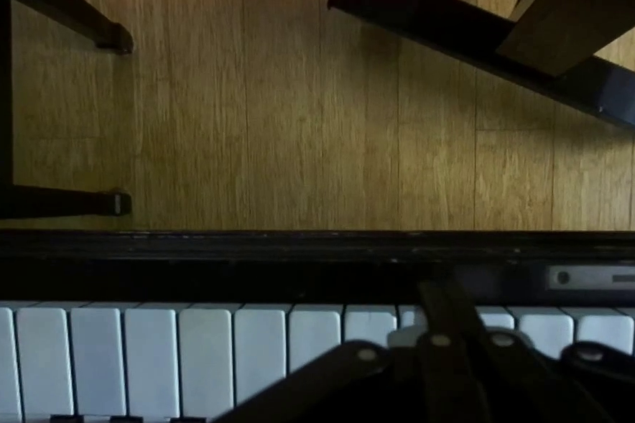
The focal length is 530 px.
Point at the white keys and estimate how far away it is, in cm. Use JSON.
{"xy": [151, 352], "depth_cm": 22.5}
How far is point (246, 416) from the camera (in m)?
0.099
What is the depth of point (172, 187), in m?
0.958
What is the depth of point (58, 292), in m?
0.241
